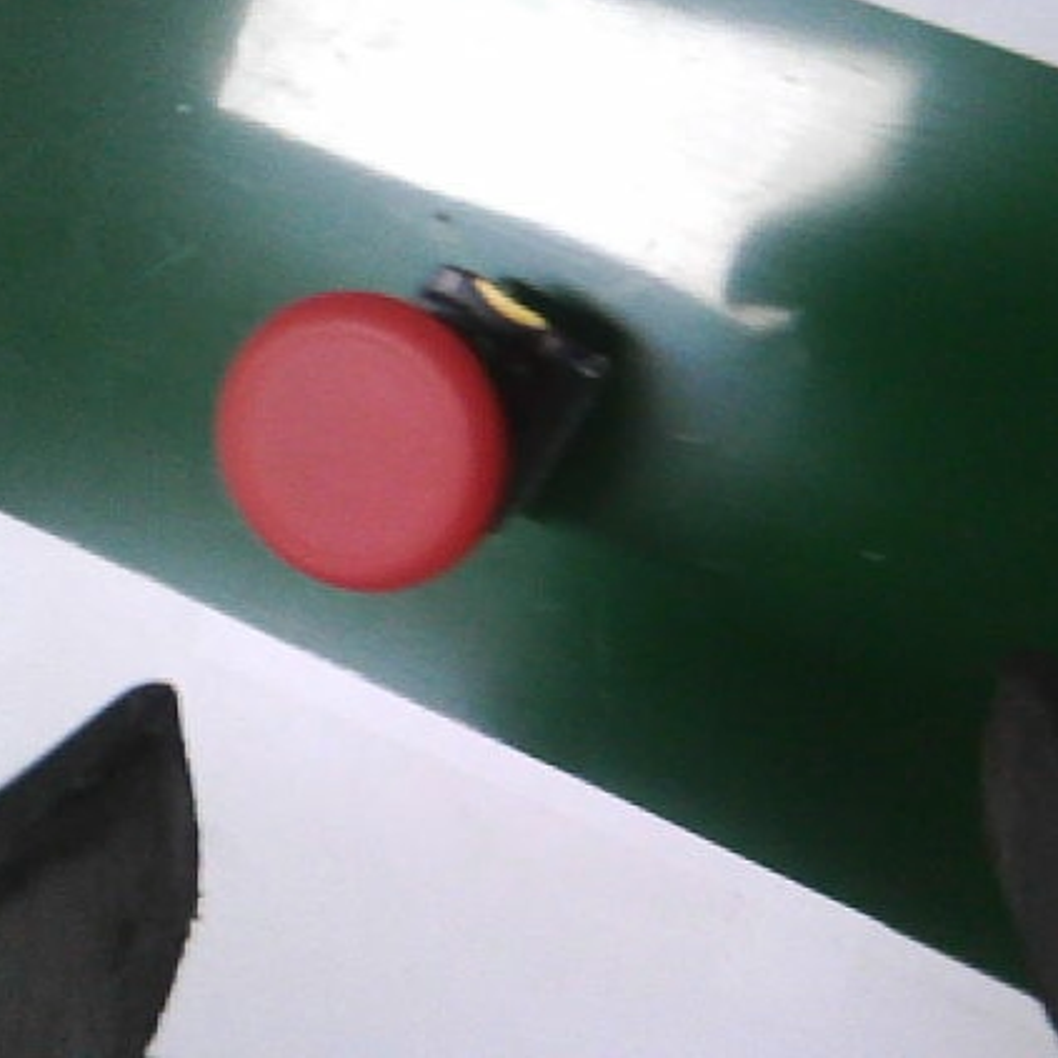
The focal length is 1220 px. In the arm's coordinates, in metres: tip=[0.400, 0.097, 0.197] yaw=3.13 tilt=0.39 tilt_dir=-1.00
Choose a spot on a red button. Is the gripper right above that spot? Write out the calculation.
Red button: pixel (361, 413)
Going straight down, the gripper lands at: (725, 580)
Offset right in the picture ≈ -0.032 m
Offset up in the picture ≈ 0.034 m
Picture right, in the arm's axes = (cos(yaw), sin(yaw)) = (cos(3.13), sin(3.13)) = (-1.000, 0.012)
Picture up, in the arm's axes = (-sin(yaw), cos(yaw)) = (-0.012, -1.000)
Move = offset right · picture right + offset up · picture up = -0.032 · (-1.000, 0.012) + 0.034 · (-0.012, -1.000) = (0.032, -0.034) m
Target = tip + move = (0.400, 0.097) + (0.032, -0.034) = (0.432, 0.063) m
Distance to move = √(0.032² + (-0.034)²) = 0.047 m
Lined up (within 0.02 m)? 0.047 ≥ 0.02, so no
